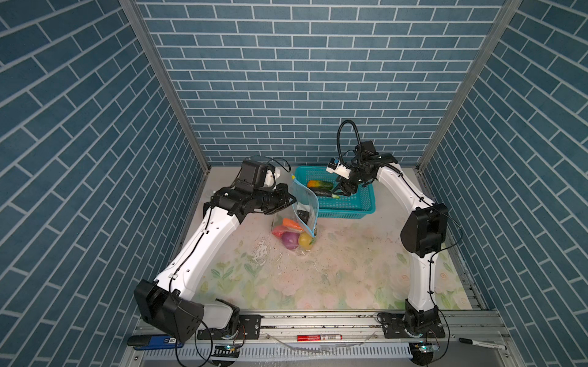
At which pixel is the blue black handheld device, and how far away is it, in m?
(138, 342), 0.672 m
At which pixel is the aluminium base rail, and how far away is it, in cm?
(479, 339), 72.9 cm
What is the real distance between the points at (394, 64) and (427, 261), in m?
0.72
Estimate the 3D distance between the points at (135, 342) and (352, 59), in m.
1.18
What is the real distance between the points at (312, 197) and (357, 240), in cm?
33.1
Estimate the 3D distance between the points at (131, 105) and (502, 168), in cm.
124.8
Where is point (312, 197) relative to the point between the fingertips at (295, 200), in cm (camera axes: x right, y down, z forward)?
5.5, -0.7, 4.2
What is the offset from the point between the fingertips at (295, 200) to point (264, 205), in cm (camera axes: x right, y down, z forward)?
-8.2, 0.7, -12.4
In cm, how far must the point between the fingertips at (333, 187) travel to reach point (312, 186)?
19.8
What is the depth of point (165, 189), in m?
0.92
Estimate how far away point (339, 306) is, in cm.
80.2
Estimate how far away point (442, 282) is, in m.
0.86
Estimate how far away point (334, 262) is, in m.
0.90
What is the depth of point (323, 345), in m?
0.72
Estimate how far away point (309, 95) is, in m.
0.95
